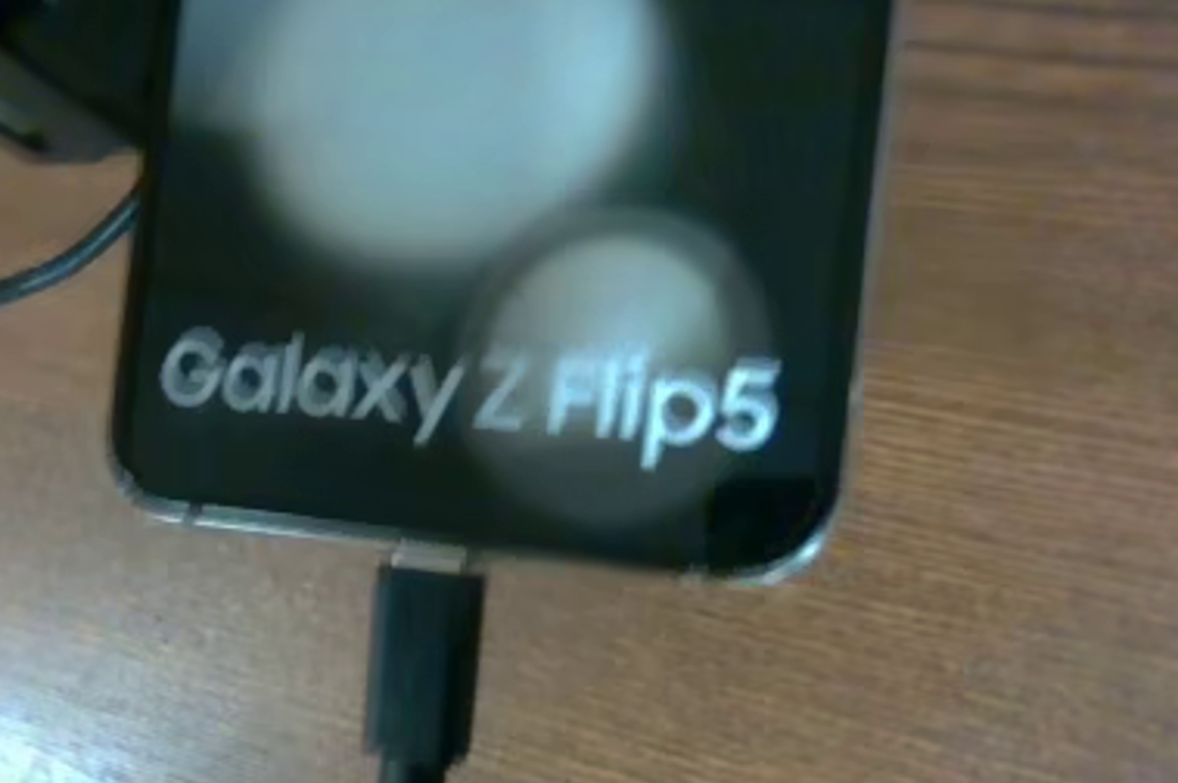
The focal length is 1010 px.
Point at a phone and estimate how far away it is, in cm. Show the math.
Position in the image: (498, 284)
Opposite edges: (145, 218), (865, 291)
Size in pixels = √((865 - 145)² + (291 - 218)²) = 724 px
True size ≈ 6.9 cm
Depth = focal length × true size / size in pixels = 1010 × 6.9 / 724 = 9.6 cm
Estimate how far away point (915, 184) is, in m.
0.225
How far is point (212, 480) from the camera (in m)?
0.099
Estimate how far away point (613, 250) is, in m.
0.090
